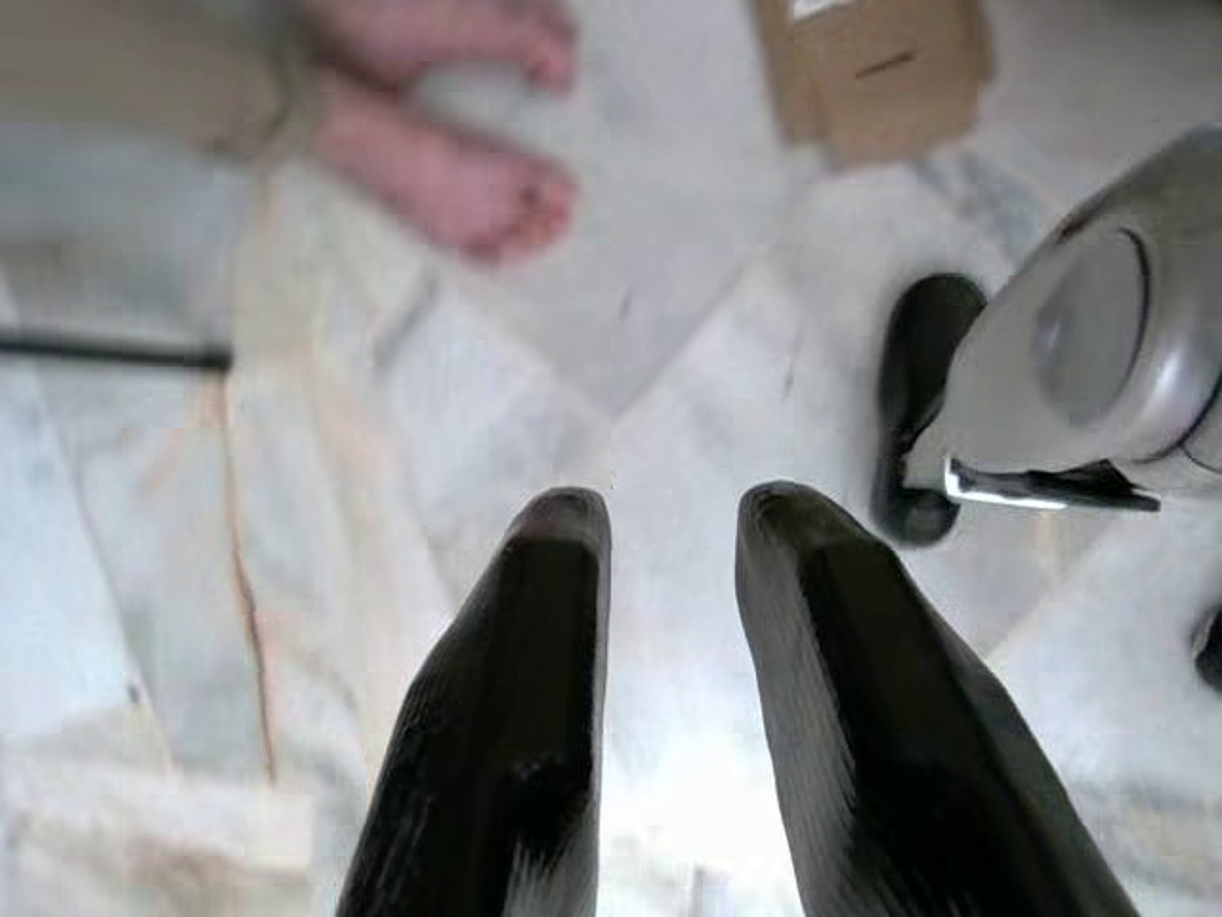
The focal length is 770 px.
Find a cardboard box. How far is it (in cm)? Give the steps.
Pixel: (881, 81)
Edge pixels: (770, 82), (988, 82)
Size in pixels = 988 − 770 = 218 px
Real size ≈ 15.3 cm
Depth = focal length × real size ÷ size in pixels = 770 × 15.3 ÷ 218 = 54.0 cm
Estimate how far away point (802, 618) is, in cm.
7.0
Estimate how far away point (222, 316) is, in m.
0.711
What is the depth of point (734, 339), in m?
0.601
